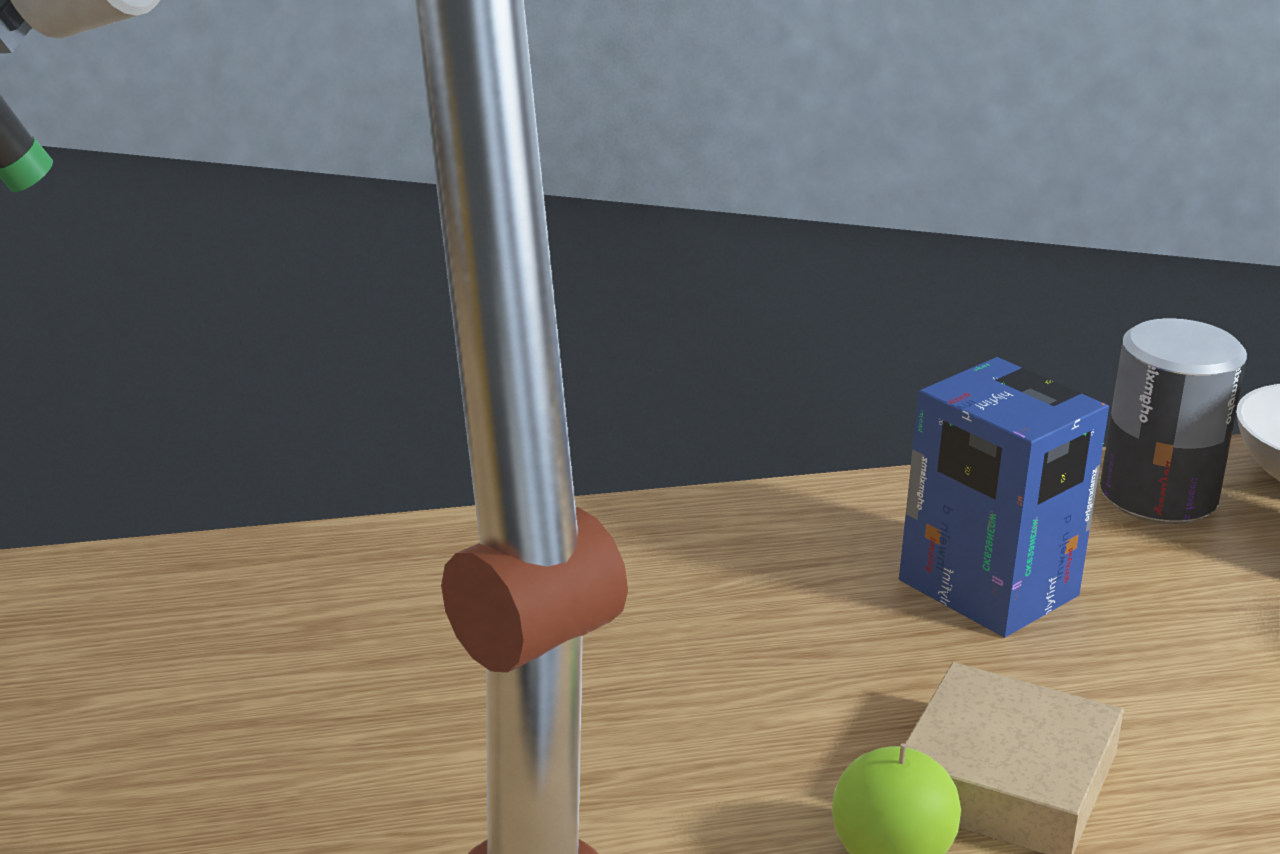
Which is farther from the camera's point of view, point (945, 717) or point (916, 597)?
point (916, 597)

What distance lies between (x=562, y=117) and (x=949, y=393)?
2885 millimetres

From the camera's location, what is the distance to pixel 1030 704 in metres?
1.02

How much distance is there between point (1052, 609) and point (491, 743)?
1.412ft

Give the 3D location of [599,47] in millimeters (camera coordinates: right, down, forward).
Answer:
(-78, -727, 3844)

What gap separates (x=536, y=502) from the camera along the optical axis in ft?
2.58

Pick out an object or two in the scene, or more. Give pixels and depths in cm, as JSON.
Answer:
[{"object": "can", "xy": [1172, 420], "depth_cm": 121.0}]

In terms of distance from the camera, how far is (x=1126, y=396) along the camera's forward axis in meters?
1.23

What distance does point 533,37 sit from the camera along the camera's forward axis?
385.9cm

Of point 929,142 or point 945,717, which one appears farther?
point 929,142

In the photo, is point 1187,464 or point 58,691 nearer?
point 58,691

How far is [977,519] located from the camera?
1.11m

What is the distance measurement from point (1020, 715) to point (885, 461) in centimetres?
206.3

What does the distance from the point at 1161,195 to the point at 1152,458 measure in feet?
8.77

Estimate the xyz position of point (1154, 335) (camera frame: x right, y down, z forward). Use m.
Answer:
(0.315, -0.056, 1.230)

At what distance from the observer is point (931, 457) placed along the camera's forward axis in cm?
112.8

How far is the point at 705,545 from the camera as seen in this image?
3.960 feet

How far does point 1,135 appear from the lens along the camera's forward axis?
1143 millimetres
